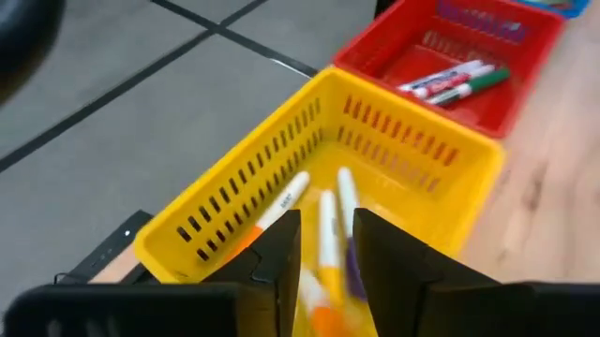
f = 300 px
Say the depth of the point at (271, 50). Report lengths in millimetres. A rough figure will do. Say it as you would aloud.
One thousand seven hundred twenty-seven millimetres
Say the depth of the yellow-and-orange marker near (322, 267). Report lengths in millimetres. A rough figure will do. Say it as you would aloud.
One hundred sixty-seven millimetres
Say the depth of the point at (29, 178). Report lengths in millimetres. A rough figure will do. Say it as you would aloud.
One thousand two hundred forty-two millimetres
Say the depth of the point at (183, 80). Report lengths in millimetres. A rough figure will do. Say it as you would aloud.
One thousand five hundred eighty-three millimetres
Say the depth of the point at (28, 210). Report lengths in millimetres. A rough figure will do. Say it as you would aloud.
One thousand one hundred fifty-six millimetres
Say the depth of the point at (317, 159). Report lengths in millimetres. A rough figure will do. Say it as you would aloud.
Two hundred twenty millimetres
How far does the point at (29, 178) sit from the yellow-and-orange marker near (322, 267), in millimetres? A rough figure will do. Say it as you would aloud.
One thousand five hundred sixty-six millimetres
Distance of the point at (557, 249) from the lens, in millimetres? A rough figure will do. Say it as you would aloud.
One hundred eighty-three millimetres
